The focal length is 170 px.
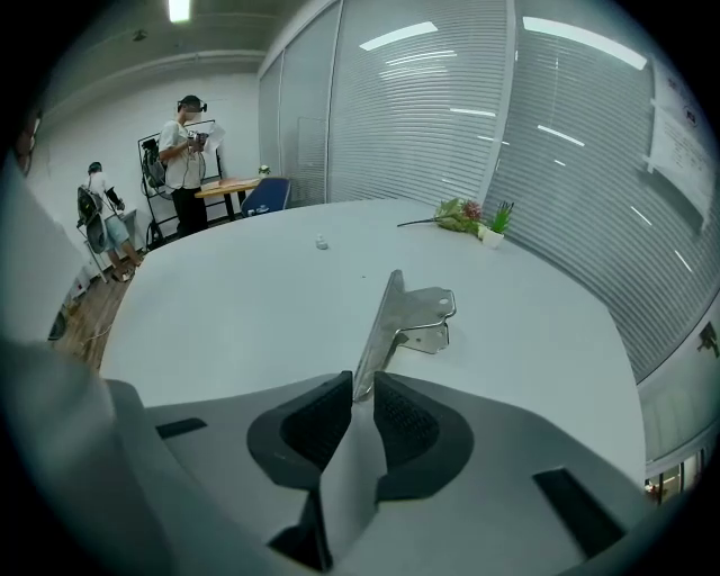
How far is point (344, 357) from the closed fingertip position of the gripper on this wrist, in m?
0.04

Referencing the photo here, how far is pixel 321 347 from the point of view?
0.479 ft

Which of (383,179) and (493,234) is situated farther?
(383,179)

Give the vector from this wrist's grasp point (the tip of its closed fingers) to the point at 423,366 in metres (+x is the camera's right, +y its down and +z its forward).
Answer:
(0.062, 0.017, 0.032)

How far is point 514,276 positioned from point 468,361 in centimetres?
28.5

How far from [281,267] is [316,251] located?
0.222ft

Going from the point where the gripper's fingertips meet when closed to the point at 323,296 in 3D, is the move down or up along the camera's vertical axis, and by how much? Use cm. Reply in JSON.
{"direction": "up", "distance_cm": 4.3}

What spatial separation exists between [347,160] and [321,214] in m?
0.78

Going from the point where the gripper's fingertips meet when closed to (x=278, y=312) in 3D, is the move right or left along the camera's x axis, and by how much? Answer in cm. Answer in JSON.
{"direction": "left", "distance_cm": 8.3}

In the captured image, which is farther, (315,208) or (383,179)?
(383,179)

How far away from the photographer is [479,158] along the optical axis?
46.3cm

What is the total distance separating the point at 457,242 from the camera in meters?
0.39

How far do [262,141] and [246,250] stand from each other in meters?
2.88

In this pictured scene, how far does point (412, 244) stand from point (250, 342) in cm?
32.3

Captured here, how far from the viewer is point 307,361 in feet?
0.44

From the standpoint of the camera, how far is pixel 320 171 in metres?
1.19

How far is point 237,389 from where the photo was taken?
105 mm

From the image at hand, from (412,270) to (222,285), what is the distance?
0.28 metres

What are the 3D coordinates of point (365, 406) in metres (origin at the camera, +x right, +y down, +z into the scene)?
(0.003, 0.088, 0.110)

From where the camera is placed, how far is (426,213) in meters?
0.59

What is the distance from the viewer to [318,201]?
1380 mm

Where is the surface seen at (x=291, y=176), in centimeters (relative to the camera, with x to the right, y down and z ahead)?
(-75.1, -121.2, 157.0)

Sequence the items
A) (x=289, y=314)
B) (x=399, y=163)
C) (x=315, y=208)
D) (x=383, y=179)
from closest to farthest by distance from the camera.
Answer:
(x=289, y=314), (x=315, y=208), (x=399, y=163), (x=383, y=179)

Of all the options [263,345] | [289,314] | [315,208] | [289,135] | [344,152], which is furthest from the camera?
[289,135]

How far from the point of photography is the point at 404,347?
0.15 m

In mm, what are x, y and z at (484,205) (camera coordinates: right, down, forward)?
(474, -319, 532)
